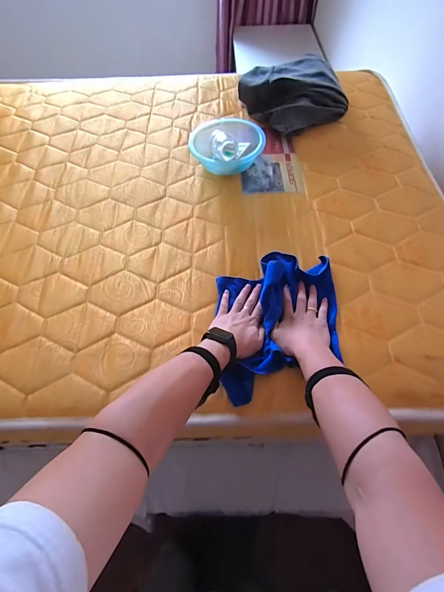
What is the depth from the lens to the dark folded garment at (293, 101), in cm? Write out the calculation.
Edge pixels: (247, 111), (338, 79)
Physical size across the view ≈ 29.1 cm
Size in pixels = √((338 − 247)² + (111 − 79)²) = 96 px
Focal length ≈ 310 px
Depth = focal length × physical size ÷ size in pixels = 310 × 29.1 ÷ 96 = 94.0 cm
